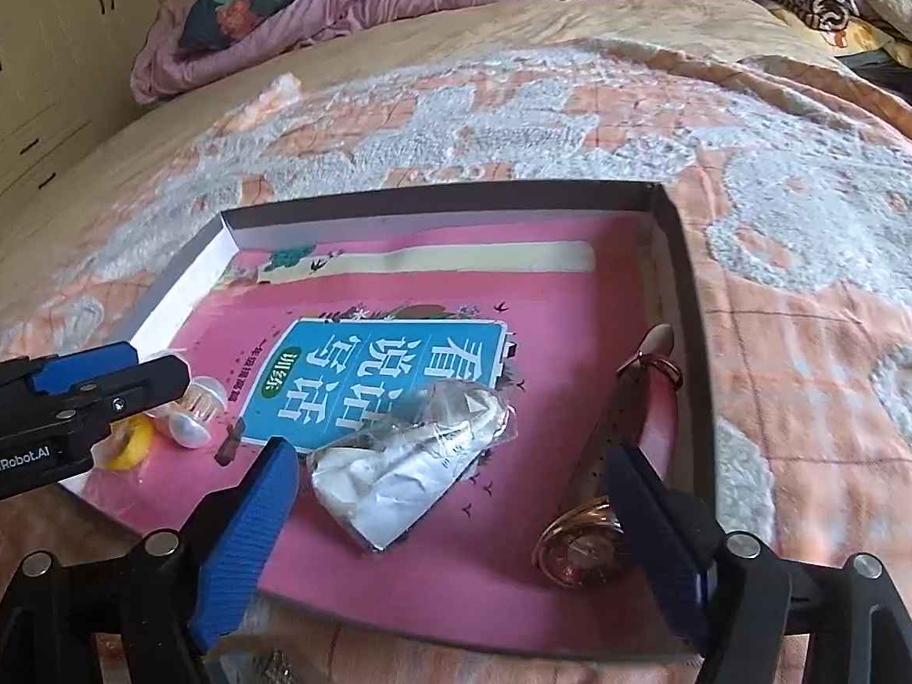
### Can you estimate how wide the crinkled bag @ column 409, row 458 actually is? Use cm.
3.5 cm

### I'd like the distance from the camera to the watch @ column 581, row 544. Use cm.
13.1 cm from the camera.

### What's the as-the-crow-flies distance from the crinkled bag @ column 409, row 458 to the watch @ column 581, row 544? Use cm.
They're about 6.3 cm apart.

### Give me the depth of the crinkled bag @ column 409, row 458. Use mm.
Roughly 156 mm.

